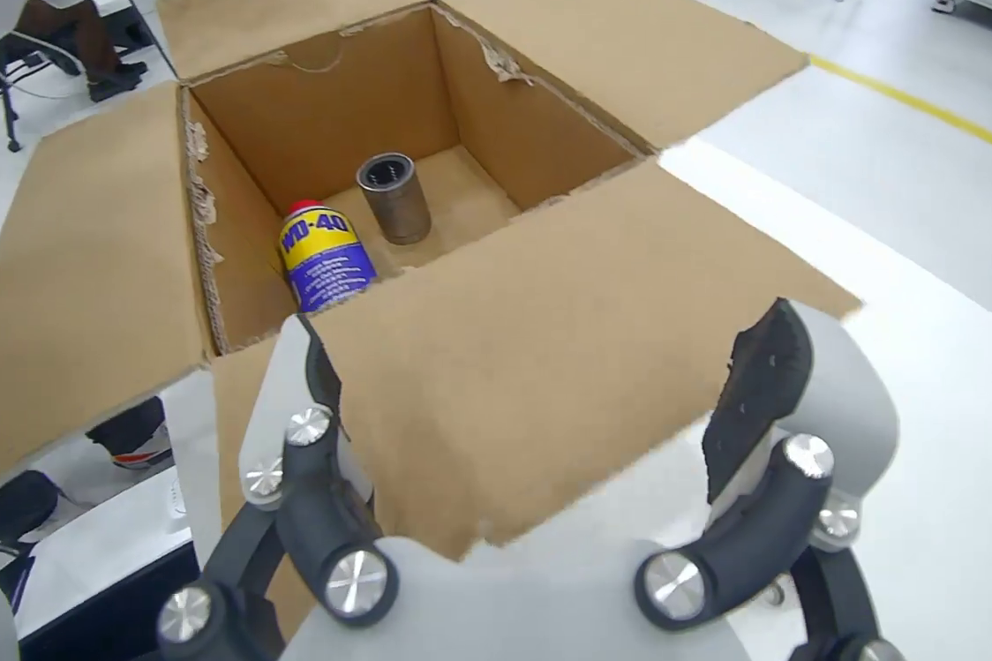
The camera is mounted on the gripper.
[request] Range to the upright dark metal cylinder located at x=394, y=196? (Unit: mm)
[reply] approx. 369 millimetres
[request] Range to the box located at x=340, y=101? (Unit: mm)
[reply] approx. 405 millimetres
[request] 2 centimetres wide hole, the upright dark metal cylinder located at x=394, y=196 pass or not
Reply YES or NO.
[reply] NO
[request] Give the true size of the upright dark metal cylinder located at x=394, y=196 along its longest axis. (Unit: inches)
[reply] approx. 3 inches
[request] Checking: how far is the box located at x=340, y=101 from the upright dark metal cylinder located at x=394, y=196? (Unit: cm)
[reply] approx. 13 centimetres
